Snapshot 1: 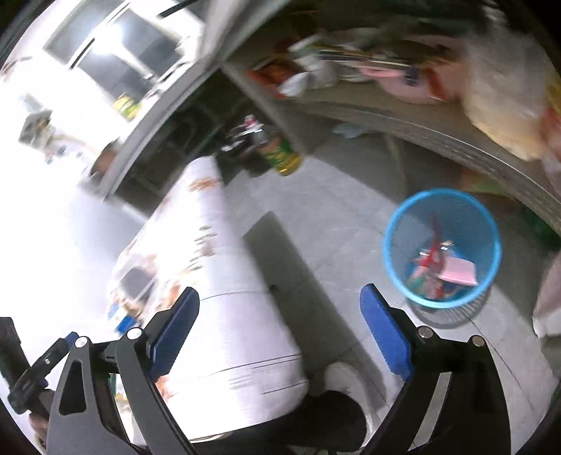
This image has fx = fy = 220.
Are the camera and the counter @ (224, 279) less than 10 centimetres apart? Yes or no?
no
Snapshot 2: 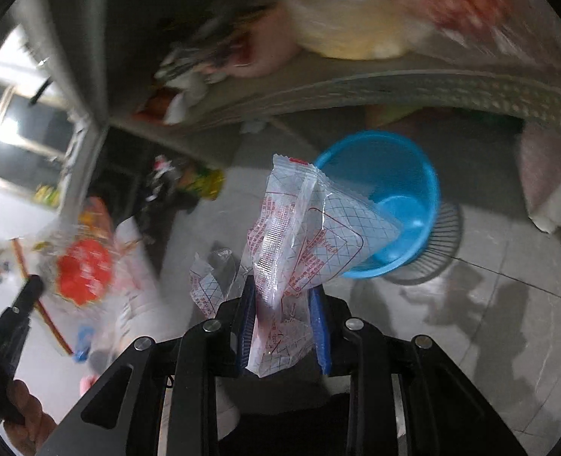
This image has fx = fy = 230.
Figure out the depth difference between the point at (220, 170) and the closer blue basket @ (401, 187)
approx. 66.3 centimetres
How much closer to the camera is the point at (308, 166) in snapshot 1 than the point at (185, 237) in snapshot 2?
25.8 centimetres
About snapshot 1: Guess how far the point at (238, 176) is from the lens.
approx. 156.2 centimetres
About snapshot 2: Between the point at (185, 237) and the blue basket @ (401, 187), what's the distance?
approx. 122.2 centimetres
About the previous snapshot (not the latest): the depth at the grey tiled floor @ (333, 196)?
approx. 87.7 centimetres
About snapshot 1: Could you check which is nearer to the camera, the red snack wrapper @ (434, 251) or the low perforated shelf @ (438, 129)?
the low perforated shelf
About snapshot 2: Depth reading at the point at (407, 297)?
approx. 45.2 centimetres
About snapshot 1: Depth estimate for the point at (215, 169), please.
approx. 64.0 centimetres
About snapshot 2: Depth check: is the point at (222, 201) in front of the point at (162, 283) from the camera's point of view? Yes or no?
yes
